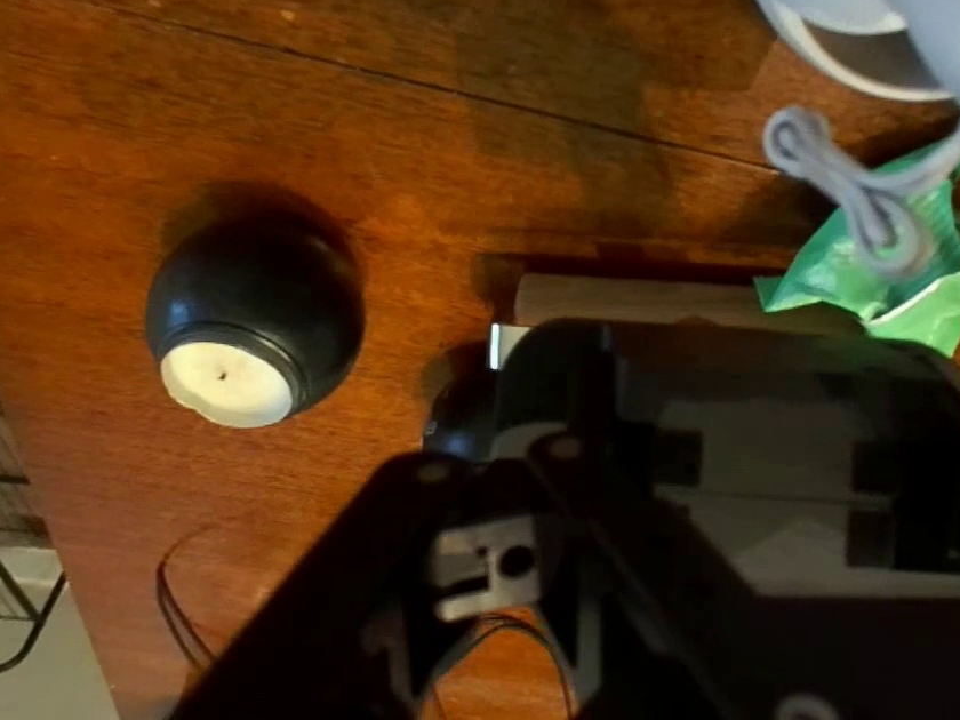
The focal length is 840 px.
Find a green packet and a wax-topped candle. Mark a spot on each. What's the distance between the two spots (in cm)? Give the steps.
Green packet: at (958, 280), depth ≈ 26.8 cm
Wax-topped candle: at (254, 309), depth ≈ 25.7 cm
Difference in the image plane ≈ 22.1 cm
Depth difference = 26.8 − 25.7 = 1.1 cm
Total distance = √(difference in the image plane² + depth difference²) = √(22.1² + 1.1²) = 22.1 cm
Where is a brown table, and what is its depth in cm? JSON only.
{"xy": [402, 159], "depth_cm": 27.2}
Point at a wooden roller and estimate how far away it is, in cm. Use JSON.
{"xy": [641, 300], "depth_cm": 29.2}
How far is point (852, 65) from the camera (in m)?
0.217
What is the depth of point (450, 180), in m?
0.277
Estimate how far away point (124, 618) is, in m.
0.510
